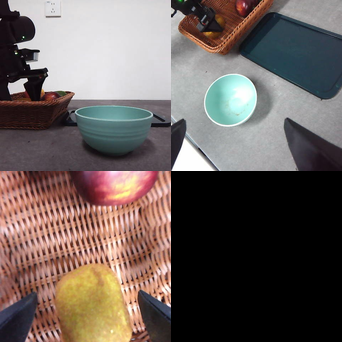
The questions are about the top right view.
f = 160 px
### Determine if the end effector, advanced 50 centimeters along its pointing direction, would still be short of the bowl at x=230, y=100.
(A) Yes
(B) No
B

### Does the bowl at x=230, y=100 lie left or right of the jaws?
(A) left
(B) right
A

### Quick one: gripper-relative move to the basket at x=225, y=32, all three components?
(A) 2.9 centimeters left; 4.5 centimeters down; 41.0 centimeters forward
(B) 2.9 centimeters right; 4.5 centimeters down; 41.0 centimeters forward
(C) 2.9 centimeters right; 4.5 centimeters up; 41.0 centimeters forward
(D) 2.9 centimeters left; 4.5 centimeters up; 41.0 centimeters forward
D

